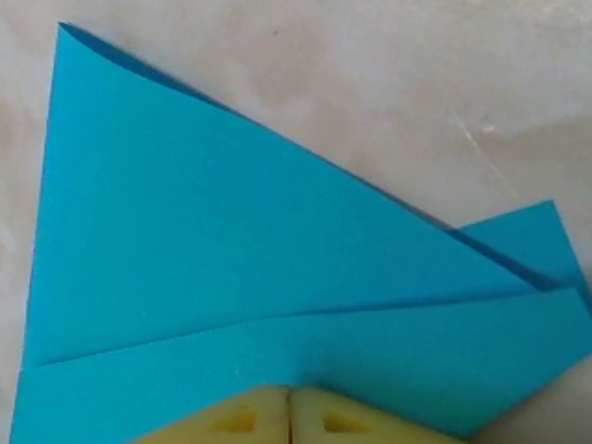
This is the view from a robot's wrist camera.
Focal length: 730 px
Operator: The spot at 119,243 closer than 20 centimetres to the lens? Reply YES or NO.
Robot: YES
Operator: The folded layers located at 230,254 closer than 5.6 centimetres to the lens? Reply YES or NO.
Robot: NO
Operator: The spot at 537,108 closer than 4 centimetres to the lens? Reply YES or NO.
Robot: NO
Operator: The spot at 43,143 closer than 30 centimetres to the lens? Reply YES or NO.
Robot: YES
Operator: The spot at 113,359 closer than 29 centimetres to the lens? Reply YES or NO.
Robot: YES
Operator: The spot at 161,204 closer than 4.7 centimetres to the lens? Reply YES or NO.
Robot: NO
